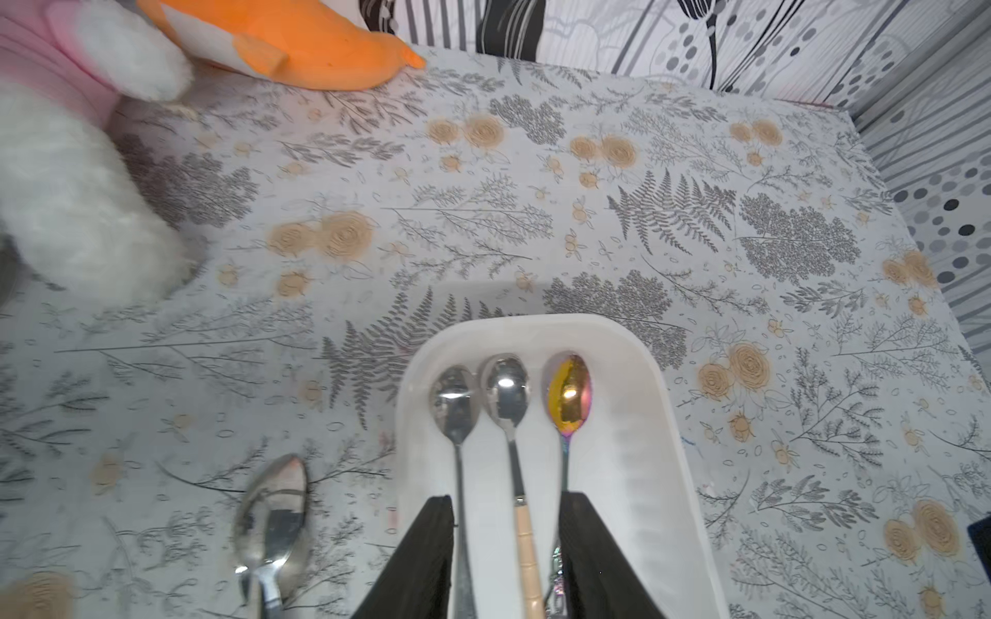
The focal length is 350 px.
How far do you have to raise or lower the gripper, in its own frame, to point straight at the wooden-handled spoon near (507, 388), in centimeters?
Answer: Down 6.6 centimeters
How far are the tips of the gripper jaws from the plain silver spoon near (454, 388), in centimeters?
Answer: Approx. 14.3 centimeters
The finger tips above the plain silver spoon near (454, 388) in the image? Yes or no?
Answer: No
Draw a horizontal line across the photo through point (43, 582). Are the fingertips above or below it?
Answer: Above
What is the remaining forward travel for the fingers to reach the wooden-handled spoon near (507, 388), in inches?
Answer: Approx. 5.2 inches
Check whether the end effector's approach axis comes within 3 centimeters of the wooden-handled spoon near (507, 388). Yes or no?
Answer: No
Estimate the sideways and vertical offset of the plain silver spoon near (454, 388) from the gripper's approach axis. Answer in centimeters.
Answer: Left 3.1 centimeters and down 6.1 centimeters
